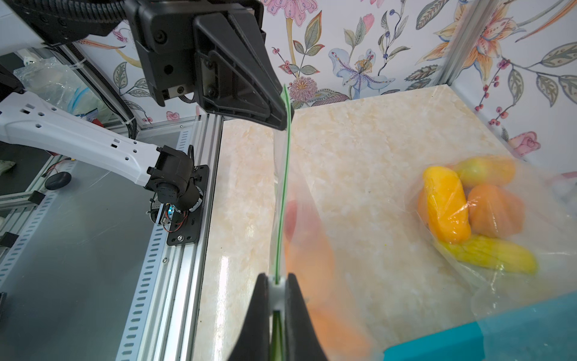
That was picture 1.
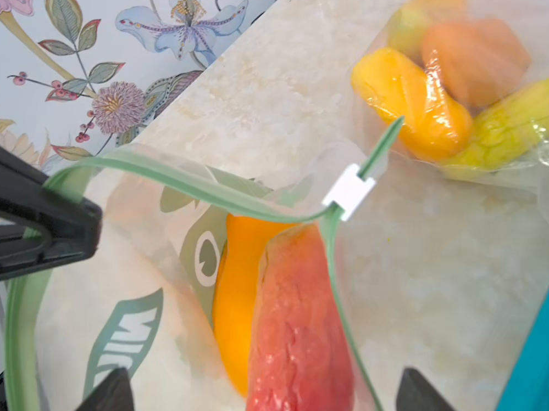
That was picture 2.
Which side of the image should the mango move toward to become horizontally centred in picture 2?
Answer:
Left
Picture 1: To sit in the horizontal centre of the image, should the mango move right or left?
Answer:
Left
